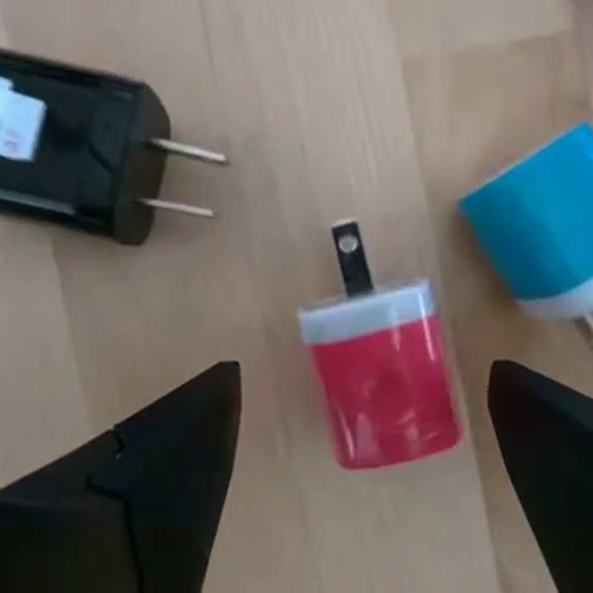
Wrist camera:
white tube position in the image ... no white tube in this image
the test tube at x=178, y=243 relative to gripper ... test tube not found
pink-red plug adapter in frame ... 1
can see the black adapter ... 1
pixel of the blue adapter ... x=564, y=223
